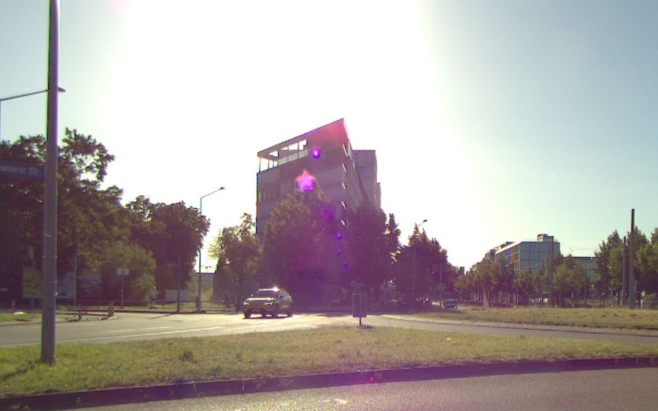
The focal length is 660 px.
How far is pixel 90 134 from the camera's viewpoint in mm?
63553

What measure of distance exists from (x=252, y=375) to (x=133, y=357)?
7.25ft

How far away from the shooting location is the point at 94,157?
62661mm

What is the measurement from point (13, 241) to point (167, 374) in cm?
5578

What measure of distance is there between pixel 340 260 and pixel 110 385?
5970cm

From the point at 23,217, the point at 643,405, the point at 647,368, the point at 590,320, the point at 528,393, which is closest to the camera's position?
the point at 643,405

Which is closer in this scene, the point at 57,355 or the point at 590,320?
the point at 57,355

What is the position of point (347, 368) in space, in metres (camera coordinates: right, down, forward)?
(0.28, 2.38, 9.83)

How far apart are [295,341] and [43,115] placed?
588 cm

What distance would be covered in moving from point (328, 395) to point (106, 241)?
6653 cm

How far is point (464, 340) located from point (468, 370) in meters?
3.12

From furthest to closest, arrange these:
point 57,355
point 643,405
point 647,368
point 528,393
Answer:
1. point 647,368
2. point 57,355
3. point 528,393
4. point 643,405

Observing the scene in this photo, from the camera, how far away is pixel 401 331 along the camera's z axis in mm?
16631

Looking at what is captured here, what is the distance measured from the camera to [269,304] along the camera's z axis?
119ft

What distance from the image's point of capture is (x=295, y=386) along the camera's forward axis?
8795 millimetres

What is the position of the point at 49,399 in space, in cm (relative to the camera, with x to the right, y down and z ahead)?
(-320, 214, 746)

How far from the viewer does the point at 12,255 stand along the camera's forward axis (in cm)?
5864

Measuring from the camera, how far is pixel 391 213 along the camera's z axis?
74.6m

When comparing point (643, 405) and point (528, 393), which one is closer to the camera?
point (643, 405)

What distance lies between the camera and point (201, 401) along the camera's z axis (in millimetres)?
7666

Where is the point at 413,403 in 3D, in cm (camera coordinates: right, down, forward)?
(99, 224, 754)

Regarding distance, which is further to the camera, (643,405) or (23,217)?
(23,217)

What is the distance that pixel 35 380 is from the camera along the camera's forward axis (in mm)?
7866
